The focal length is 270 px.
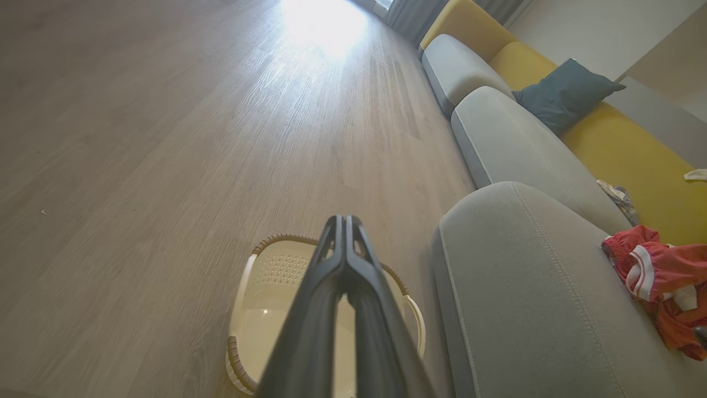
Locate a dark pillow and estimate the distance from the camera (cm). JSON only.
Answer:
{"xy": [564, 93], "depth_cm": 157.4}

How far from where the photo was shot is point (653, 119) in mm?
1444

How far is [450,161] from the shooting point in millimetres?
1439

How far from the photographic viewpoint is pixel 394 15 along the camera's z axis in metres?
3.025

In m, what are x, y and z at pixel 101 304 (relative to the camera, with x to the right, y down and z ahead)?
(-0.373, 0.169, 0.392)

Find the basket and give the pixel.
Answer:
[259, 288]

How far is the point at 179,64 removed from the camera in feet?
2.719

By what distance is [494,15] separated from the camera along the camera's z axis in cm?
305.9

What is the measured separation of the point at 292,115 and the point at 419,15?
282.6 centimetres

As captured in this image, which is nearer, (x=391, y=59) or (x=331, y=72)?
(x=331, y=72)

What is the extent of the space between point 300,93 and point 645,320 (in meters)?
1.142

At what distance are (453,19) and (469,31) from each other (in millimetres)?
181

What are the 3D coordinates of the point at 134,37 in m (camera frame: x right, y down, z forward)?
(-0.663, -0.470, 0.804)

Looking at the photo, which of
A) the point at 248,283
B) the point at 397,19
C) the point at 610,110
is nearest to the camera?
the point at 248,283

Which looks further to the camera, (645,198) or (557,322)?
(645,198)

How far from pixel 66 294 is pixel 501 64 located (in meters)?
2.953

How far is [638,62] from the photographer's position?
167.0cm

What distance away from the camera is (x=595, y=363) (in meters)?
0.375

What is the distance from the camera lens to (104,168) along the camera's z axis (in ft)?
1.723
